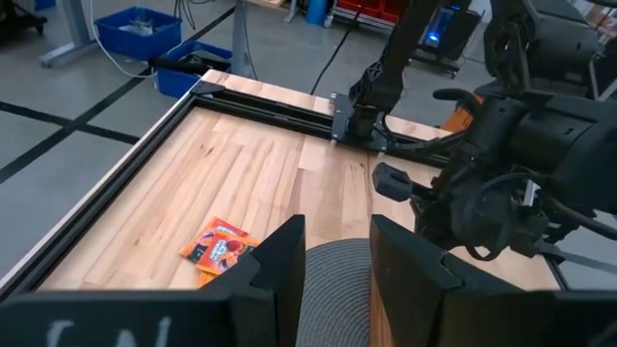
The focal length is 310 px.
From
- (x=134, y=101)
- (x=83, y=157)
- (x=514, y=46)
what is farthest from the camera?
(x=134, y=101)

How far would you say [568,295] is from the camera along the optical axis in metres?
0.04

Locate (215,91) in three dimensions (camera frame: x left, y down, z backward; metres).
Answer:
(0.214, -0.191, -0.697)

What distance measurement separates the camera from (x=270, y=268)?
0.07 meters

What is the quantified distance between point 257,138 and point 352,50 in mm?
3412

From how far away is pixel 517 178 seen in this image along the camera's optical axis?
259 millimetres

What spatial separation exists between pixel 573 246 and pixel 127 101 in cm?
297.6

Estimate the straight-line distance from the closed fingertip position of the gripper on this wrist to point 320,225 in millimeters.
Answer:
398

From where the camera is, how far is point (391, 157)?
68.9 cm

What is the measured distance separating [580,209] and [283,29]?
3.99 meters

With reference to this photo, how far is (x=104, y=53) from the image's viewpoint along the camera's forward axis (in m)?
2.41

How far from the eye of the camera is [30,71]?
2.04 m

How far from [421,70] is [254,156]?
3605mm

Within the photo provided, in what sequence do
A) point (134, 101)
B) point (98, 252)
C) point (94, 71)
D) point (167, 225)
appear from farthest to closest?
point (94, 71) → point (134, 101) → point (167, 225) → point (98, 252)

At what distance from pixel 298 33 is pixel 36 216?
328.1cm

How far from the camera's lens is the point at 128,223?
0.43 meters

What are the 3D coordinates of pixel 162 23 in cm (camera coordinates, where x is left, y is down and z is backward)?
(130.4, -134.0, -271.1)

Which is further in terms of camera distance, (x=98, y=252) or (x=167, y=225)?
(x=167, y=225)

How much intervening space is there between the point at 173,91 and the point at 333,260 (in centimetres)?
209.6

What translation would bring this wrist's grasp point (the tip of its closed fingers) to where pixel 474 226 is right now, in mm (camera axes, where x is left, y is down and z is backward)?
(-134, 25, -164)

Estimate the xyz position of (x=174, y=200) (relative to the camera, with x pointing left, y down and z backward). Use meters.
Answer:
(0.208, 0.037, -0.475)

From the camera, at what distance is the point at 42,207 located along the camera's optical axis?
4.407ft

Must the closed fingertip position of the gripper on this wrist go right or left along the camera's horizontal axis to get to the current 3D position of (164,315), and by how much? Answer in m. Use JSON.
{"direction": "left", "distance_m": 0.026}

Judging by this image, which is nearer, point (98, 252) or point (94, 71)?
point (98, 252)

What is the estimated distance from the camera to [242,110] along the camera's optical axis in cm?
67.7

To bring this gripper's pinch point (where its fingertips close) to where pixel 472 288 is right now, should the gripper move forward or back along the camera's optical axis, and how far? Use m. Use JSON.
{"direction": "back", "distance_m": 0.051}

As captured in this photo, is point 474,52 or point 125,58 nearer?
point 125,58
